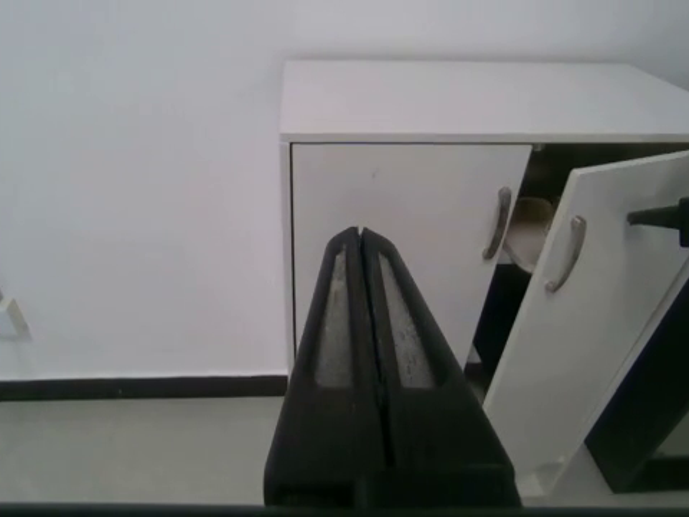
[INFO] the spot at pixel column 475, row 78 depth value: 56.9cm
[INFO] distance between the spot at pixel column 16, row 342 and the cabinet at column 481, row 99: 92.5cm
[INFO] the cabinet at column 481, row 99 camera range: 50.3cm
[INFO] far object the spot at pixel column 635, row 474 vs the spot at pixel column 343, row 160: The spot at pixel column 635, row 474
